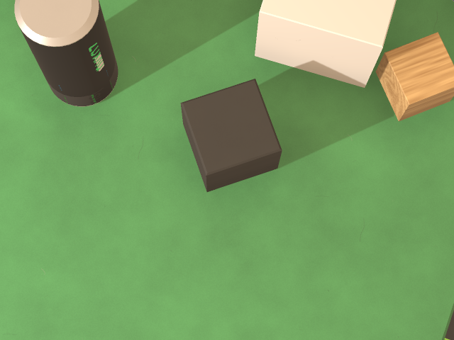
**Question:** Give the depth of the can near [70, 47] relative to the camera.
a. 24.7 inches b. 13.7 inches
**Answer:** a

**Question:** how far apart the surface at [258, 105] and the block near [417, 76]
a. 2.8 inches b. 7.8 inches c. 13.0 inches d. 4.6 inches
**Answer:** d

**Question:** I want to know how far the block near [417, 76] is from the camera.
a. 28.0 inches b. 19.3 inches c. 40.7 inches
**Answer:** a

**Question:** What's the z-distance of the surface at [377, 210] from the camera?
a. 28.8 inches b. 56.4 inches
**Answer:** a

**Question:** Quick one: depth of the surface at [258, 105]?
a. 27.3 inches b. 17.5 inches
**Answer:** a

